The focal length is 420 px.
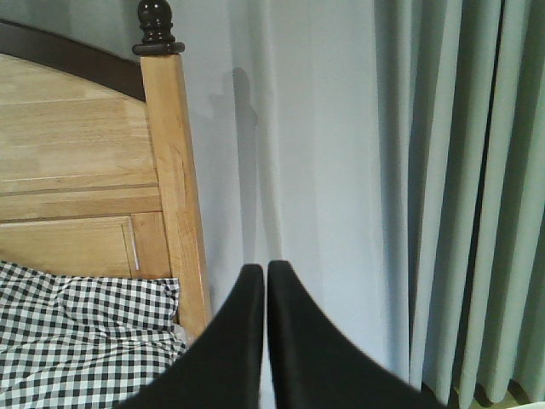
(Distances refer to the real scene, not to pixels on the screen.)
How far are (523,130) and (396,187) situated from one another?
326mm

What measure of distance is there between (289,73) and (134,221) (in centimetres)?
43.2

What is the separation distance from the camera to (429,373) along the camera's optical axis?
1233 mm

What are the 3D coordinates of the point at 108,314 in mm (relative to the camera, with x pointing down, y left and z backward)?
(247, 299, -819)

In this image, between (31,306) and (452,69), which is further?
(452,69)

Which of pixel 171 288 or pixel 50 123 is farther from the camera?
pixel 171 288

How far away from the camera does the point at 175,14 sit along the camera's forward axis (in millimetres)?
851

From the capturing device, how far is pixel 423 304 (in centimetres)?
110.3

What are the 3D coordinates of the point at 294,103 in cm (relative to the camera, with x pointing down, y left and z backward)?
(-17.4, -6.3, -88.0)

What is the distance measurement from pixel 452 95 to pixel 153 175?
67.3 centimetres

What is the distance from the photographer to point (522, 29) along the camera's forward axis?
2.987ft

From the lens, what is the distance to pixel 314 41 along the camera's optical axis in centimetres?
85.8

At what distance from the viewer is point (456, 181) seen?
103.8cm

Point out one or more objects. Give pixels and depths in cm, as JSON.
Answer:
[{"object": "bedding", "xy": [77, 340], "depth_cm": 75.6}, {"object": "bed post", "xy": [170, 170], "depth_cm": 79.9}]

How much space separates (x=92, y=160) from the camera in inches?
31.83

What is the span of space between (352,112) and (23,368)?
0.753m

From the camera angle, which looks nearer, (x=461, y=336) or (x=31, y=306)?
(x=31, y=306)

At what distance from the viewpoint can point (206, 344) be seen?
78 mm
